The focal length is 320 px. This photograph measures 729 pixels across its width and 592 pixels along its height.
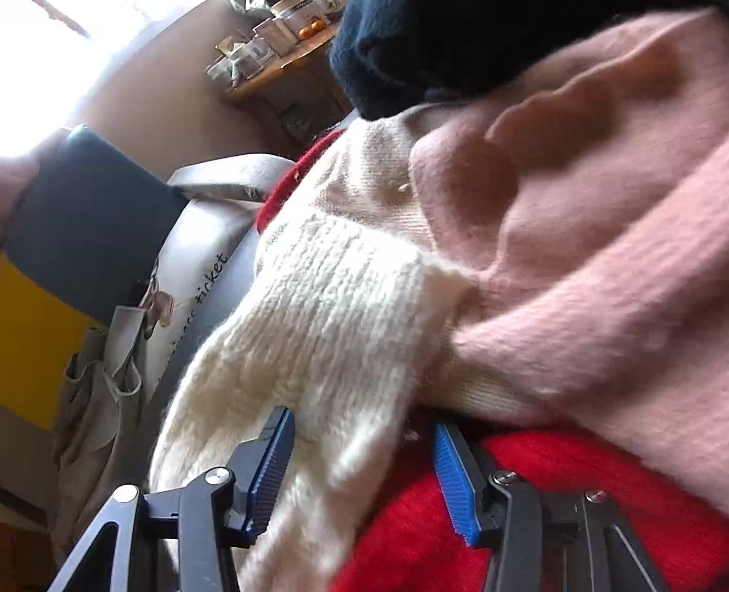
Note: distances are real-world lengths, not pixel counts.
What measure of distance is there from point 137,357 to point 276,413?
557mm

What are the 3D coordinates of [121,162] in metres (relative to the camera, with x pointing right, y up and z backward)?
(-0.587, 0.348, -0.576)

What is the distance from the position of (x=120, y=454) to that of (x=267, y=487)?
0.608 m

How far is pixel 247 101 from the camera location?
92.4cm

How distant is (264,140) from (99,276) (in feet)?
2.411

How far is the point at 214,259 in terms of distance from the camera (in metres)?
0.527

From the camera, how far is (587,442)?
0.069m

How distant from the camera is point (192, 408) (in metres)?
0.108

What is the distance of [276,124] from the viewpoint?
3.353ft

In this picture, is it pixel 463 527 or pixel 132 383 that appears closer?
pixel 463 527

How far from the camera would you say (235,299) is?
0.261 meters

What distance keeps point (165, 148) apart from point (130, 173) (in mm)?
307

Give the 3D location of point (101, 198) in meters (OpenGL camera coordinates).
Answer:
(-0.625, 0.257, -0.560)

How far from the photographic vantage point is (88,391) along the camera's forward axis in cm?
51.3

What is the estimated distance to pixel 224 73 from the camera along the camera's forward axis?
0.795 meters

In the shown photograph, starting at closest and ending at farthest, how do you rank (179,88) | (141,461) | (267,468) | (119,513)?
(119,513) < (267,468) < (141,461) < (179,88)

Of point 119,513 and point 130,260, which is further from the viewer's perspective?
point 130,260

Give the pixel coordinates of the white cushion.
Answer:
(199, 294)
